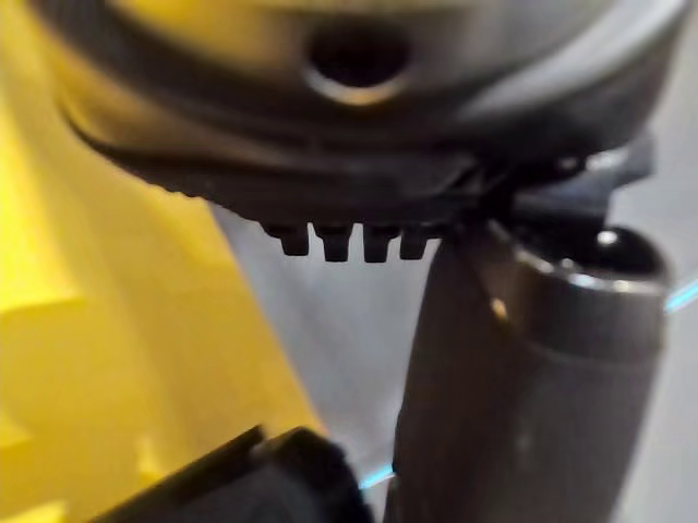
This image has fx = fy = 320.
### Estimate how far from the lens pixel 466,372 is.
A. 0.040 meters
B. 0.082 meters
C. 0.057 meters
C. 0.057 meters

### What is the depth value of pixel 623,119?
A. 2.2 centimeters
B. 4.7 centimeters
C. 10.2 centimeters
B. 4.7 centimeters

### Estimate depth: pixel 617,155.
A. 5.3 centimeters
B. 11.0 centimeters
A. 5.3 centimeters

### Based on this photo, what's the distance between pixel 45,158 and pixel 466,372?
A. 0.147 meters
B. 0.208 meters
B. 0.208 meters

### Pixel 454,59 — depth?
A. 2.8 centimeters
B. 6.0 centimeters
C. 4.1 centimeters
C. 4.1 centimeters

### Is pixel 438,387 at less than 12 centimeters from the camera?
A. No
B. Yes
B. Yes

